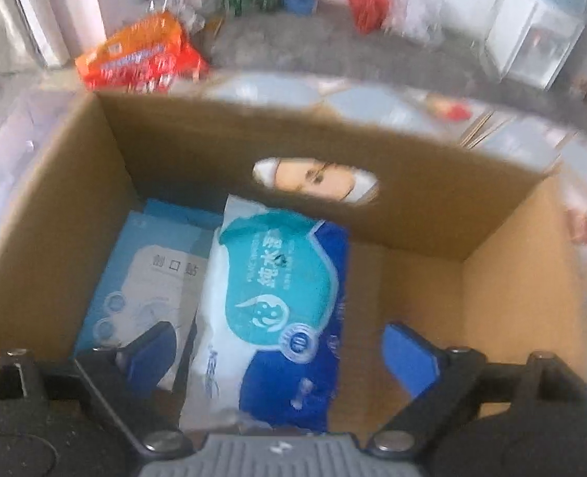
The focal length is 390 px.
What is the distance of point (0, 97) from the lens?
1.03m

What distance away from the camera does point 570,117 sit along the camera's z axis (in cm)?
124.1

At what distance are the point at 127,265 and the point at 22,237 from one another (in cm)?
9.1

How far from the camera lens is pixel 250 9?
1327mm

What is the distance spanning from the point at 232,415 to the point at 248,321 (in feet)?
0.17

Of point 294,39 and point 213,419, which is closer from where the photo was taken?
point 213,419

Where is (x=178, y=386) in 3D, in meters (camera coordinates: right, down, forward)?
(-0.069, 0.089, 0.216)

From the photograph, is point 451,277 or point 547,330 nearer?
point 547,330

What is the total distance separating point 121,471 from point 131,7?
153.8cm

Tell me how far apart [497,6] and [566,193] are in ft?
4.63

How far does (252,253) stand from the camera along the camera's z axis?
0.720 ft

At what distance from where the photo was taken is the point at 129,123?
219 millimetres

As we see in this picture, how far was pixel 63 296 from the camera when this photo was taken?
196 mm

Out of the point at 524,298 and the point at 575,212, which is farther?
the point at 575,212

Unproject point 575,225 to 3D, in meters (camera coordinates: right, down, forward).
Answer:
(0.305, -0.014, 0.340)

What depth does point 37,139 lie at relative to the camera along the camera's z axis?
39.2cm

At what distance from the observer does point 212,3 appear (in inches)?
49.81

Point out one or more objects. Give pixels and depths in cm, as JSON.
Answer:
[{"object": "cardboard box", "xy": [32, 215], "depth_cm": 16.4}, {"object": "pale blue flat packet", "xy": [151, 277], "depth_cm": 24.2}]
